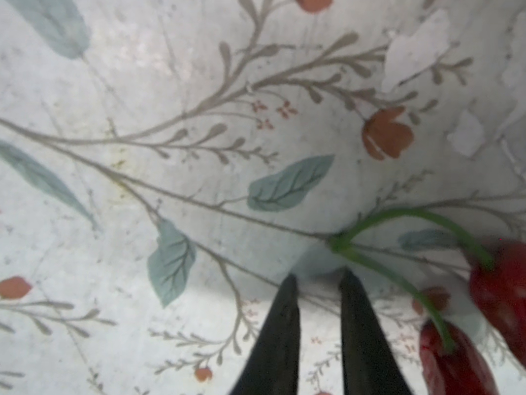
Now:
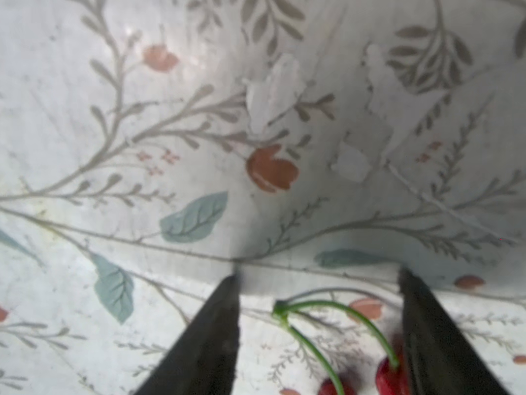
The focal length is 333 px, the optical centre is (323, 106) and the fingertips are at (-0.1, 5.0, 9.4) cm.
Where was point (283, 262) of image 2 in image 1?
[366, 240]
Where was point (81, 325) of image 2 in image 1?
[115, 307]
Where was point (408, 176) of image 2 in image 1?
[516, 154]
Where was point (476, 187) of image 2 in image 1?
out of view
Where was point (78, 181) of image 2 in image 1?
[175, 129]
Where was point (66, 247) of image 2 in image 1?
[133, 208]
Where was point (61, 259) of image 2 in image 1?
[121, 222]
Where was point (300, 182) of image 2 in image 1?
[411, 151]
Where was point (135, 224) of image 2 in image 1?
[221, 185]
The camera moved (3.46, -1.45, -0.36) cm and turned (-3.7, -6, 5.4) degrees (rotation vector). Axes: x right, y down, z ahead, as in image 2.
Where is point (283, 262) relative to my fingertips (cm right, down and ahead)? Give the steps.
Match in image 1: (366, 240)
Lens distortion: small
Corrected for the turn = (366, 240) rotated by (3.7, 6, -5.4) degrees = (412, 212)
Disparity in x = 412 - 283 = 129 px
Pixels from centre = 412 - 323 = 89 px
Depth = (focal length · move right - pixels from centre · move ahead) / disparity = (333 · 3.46 - 89 · (-0.36)) / 129 = (1152.18 - (-32.04)) / 129 = 1184.22 / 129 = 9.2 cm
Right of the camera ≈ -1.1 cm
Down from the camera ≈ 4.0 cm
From the fingertips = (right, down, depth) - fingertips = (-1.1, 4.0, 9.2) - (-0.1, 5.0, 9.4) = (-1.0, -1.0, -0.2) cm
Would closing now pinch that exact spot? maybe
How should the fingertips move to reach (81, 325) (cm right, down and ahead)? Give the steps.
Match in image 1: (115, 307)
Lens distortion: small
Corrected for the turn = (115, 307) rotated by (3.7, 6, -5.4) degrees = (184, 284)
Disparity in x = 184 - 81 = 103 px
Pixels from centre = 184 - 323 = -139 px
Depth = (focal length · move right - pixels from centre · move ahead) / disparity = (333 · 3.46 - (-139) · (-0.36)) / 103 = (1152.18 - 50.04) / 103 = 1102.14 / 103 = 10.7 cm
Right of the camera ≈ -7.8 cm
Down from the camera ≈ 6.6 cm
From the fingertips = (right, down, depth) - fingertips = (-7.8, 6.6, 10.7) - (-0.1, 5.0, 9.4) = (-7.7, 1.6, 1.3) cm
Would closing now pinch that exact spot? no
